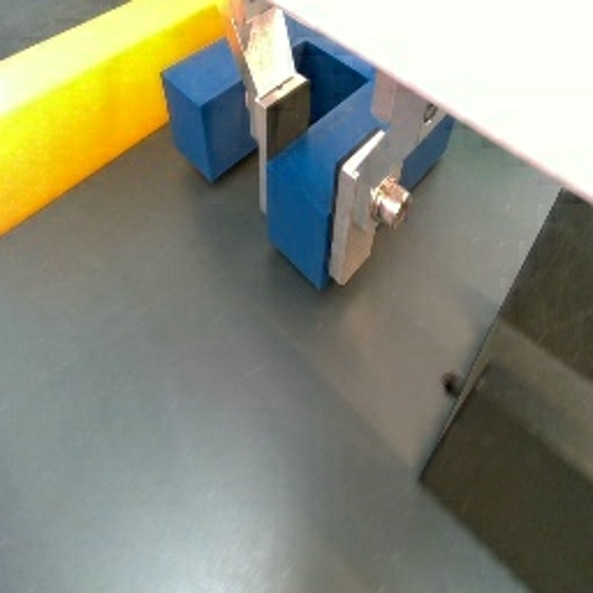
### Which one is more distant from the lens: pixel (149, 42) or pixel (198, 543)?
Pixel (149, 42).

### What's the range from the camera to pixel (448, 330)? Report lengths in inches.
Approximately 5.5 inches.

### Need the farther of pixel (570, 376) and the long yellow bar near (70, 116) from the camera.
The long yellow bar near (70, 116).

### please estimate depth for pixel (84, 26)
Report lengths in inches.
Approximately 7.3 inches.

